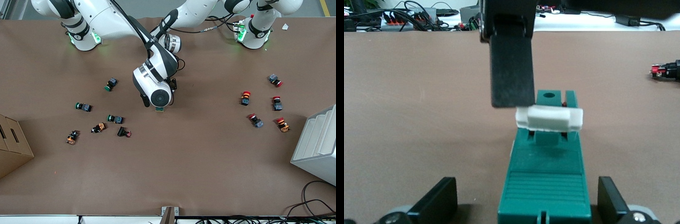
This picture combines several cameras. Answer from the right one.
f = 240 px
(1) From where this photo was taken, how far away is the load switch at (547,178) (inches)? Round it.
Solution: Roughly 5 in.
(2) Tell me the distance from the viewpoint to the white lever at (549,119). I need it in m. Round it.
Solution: Roughly 0.13 m.
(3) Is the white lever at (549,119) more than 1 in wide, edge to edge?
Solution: No.
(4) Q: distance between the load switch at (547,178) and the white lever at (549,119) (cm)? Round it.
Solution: Roughly 3 cm.
